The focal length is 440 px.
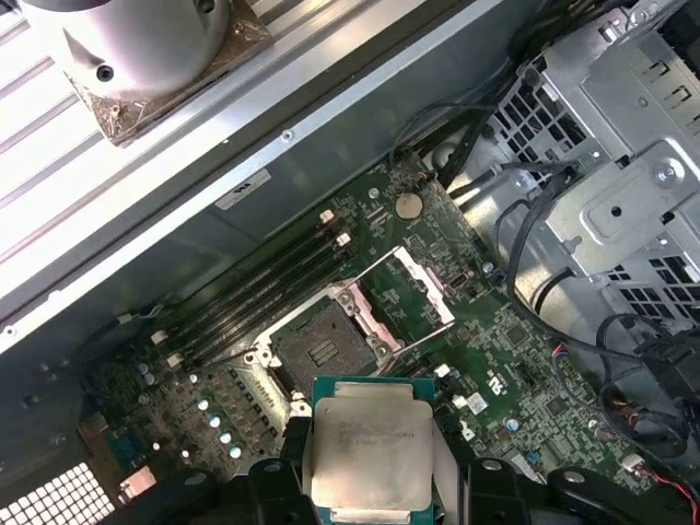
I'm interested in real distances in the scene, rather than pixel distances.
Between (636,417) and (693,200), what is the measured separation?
156mm

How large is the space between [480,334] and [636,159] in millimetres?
148

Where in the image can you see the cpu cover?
(429, 288)

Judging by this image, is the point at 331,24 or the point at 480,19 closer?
the point at 480,19

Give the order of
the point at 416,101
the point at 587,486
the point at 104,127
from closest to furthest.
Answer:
1. the point at 587,486
2. the point at 416,101
3. the point at 104,127

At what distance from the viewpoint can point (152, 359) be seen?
320mm

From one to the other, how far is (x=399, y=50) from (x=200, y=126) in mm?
230

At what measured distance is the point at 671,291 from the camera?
0.271 meters

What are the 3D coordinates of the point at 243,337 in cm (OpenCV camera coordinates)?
(-7.7, 5.2, 32.0)

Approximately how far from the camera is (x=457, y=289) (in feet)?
1.049

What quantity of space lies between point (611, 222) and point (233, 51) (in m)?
0.304

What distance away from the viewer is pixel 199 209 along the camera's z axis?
0.178m

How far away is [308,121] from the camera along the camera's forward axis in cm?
17.9

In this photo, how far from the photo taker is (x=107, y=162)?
1.169 feet

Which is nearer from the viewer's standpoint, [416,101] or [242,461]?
[416,101]

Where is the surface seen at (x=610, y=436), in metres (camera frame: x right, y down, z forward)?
(0.187, 0.120, 0.305)

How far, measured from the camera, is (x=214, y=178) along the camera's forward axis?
0.581 ft

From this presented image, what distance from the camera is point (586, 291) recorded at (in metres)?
0.332
